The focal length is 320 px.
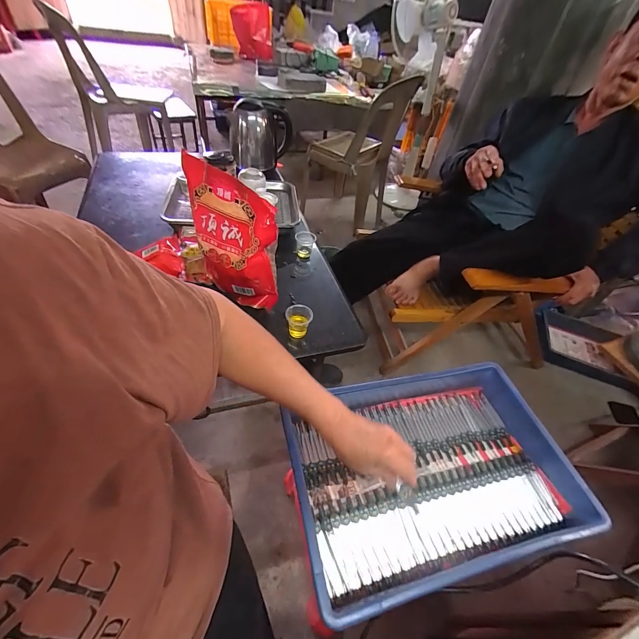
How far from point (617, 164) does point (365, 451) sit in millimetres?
1085

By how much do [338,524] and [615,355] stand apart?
664mm

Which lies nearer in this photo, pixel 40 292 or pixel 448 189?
pixel 40 292

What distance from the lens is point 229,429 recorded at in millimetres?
997

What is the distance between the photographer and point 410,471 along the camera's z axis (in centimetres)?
37.9

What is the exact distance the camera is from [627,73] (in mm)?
763

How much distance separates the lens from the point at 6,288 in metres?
0.138

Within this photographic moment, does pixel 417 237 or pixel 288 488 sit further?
pixel 417 237

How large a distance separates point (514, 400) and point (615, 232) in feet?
2.447

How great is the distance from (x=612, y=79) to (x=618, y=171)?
0.750 ft

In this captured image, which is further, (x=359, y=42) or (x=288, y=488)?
(x=359, y=42)

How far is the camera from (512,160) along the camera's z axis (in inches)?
39.01

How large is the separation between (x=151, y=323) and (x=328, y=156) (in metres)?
1.556

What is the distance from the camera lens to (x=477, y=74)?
43.07 inches

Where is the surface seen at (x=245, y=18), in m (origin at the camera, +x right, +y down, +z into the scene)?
(-0.371, -1.496, 1.621)

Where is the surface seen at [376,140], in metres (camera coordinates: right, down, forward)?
(0.288, -0.904, 1.649)

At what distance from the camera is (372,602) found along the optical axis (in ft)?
1.210

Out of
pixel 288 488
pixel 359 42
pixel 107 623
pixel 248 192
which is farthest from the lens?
pixel 359 42

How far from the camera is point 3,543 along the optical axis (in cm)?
13.7

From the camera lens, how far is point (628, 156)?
86.7 cm

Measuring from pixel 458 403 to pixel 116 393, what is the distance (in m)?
0.603

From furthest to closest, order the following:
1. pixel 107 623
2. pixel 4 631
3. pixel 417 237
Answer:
pixel 417 237, pixel 107 623, pixel 4 631

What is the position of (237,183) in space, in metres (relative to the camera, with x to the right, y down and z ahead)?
(-0.124, -0.204, 0.487)
